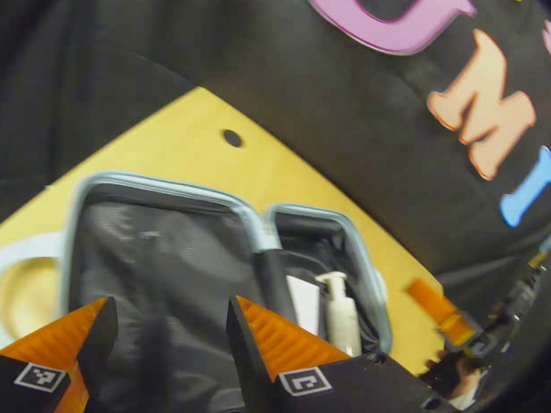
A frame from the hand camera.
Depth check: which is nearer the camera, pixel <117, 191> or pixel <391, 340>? pixel <117, 191>
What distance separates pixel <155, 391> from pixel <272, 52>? about 653mm
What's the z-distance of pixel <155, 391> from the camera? about 180mm
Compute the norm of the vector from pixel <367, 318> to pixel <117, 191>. about 431mm
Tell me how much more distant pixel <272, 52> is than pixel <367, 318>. about 94mm
